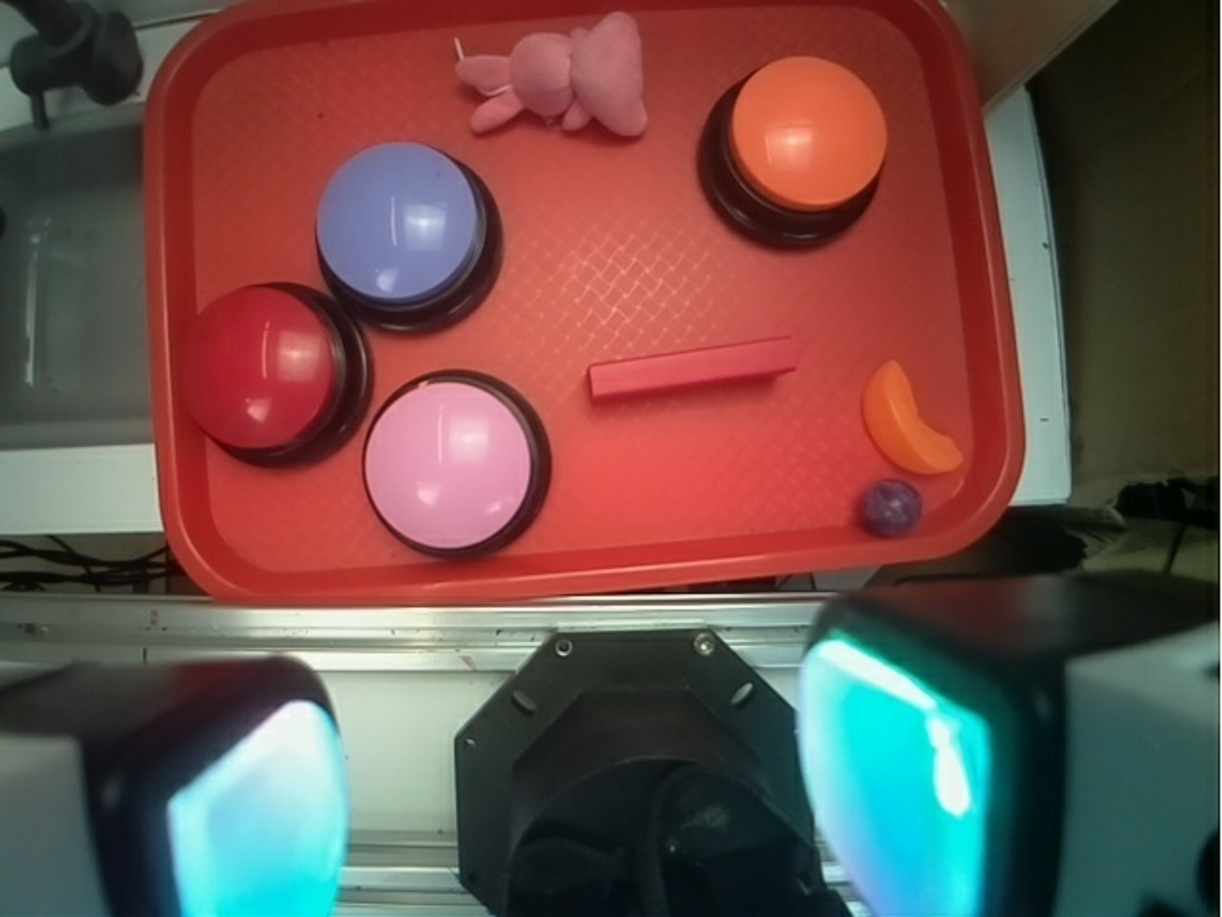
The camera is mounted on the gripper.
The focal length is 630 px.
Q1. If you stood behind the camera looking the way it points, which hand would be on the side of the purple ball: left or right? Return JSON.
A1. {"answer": "right"}

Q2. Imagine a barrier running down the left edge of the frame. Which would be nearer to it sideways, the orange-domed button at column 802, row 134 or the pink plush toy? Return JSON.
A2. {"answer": "the pink plush toy"}

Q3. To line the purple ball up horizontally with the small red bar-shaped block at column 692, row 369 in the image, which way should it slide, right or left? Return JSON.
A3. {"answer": "left"}

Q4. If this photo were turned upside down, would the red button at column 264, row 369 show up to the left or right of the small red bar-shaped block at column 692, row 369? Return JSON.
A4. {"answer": "right"}

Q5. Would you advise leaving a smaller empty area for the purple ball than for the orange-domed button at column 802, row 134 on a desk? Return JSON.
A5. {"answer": "yes"}

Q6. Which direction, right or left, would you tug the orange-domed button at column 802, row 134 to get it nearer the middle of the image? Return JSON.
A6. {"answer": "left"}

